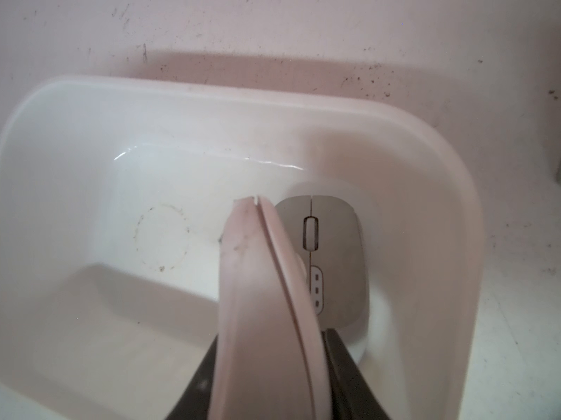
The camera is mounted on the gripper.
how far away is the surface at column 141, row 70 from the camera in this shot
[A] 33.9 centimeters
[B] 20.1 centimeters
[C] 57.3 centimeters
[B]
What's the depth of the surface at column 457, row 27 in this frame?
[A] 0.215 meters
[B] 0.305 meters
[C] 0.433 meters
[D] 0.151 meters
[D]
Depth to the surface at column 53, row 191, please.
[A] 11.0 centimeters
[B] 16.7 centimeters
[B]
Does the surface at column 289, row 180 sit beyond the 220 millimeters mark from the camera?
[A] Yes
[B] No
[B]
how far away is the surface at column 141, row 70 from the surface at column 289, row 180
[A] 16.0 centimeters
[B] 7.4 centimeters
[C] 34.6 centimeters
[A]
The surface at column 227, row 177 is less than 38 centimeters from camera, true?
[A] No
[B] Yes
[B]
